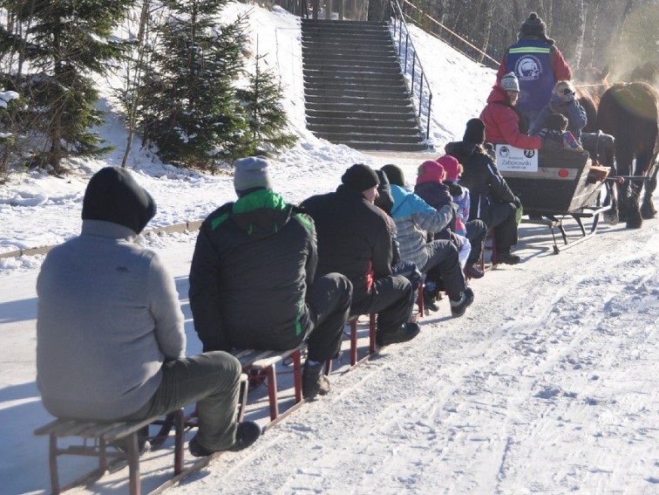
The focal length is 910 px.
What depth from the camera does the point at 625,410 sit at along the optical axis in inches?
196

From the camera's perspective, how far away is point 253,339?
482cm

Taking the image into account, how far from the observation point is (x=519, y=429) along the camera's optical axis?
15.4ft

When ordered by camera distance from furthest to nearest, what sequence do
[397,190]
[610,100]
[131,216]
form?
[610,100] > [397,190] > [131,216]

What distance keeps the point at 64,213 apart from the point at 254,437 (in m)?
7.82

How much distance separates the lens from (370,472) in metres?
4.15

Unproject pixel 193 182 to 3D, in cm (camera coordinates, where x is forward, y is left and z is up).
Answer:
(1549, 230, 111)

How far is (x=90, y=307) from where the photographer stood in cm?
354

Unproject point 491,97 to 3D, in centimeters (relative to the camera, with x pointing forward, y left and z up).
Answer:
(1043, -186, 172)

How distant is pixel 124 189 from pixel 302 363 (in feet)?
9.19

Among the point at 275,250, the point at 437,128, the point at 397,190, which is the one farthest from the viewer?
the point at 437,128

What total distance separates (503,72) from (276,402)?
7457 mm

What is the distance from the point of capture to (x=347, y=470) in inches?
165

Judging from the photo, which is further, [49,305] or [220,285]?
[220,285]

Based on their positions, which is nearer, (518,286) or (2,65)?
(518,286)

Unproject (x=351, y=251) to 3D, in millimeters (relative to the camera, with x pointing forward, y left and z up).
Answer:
(5698, -139, -27)

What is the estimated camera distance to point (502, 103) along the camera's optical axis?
10228 mm

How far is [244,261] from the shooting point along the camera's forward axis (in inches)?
184

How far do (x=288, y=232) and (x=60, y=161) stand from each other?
411 inches

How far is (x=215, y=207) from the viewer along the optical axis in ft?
40.1

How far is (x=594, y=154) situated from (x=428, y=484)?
9.20 metres

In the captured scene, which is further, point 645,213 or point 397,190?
point 645,213

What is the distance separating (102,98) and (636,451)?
14.7m
